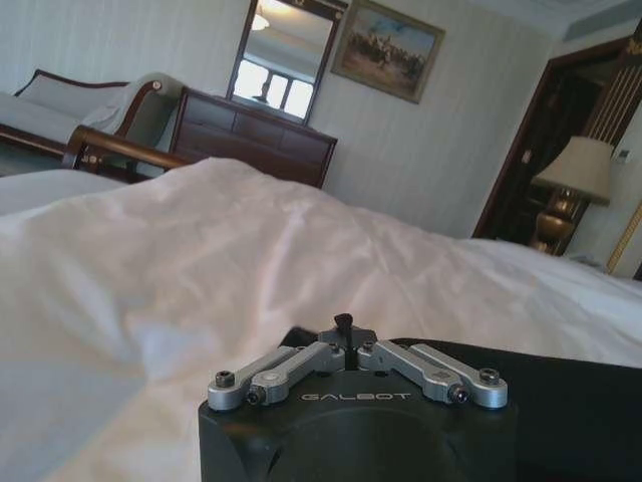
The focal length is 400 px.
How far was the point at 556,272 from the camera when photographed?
1203 mm

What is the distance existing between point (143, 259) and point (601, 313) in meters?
1.07

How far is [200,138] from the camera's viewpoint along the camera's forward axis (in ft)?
9.45

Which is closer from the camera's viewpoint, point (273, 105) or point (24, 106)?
point (24, 106)

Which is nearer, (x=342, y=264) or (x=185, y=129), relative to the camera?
(x=342, y=264)

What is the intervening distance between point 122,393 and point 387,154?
3479 mm

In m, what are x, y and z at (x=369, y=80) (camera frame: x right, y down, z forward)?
(0.394, -1.397, 3.338)

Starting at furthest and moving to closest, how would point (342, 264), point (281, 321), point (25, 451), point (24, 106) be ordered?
1. point (24, 106)
2. point (342, 264)
3. point (281, 321)
4. point (25, 451)

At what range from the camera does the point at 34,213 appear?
36.6 cm

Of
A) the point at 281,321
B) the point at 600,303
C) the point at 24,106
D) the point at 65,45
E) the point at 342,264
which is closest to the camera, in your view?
the point at 281,321

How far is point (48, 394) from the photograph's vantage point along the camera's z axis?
0.21 m

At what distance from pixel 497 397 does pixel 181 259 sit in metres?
0.38

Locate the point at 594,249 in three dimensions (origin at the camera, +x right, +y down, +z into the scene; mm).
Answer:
(1640, 20, 2375)

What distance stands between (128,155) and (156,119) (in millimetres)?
1603

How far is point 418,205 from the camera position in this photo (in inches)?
144.76

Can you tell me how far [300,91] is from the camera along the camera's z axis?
129.98 inches

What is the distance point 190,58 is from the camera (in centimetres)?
317.7

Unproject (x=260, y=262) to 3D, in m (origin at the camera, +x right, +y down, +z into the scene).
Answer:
(-0.083, 0.022, 0.528)

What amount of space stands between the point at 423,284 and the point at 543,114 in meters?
3.43

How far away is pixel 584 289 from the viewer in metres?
1.07

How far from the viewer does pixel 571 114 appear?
3.31 meters

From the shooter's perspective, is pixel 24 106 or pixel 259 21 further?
pixel 259 21

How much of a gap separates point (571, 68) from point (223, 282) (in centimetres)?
378.4
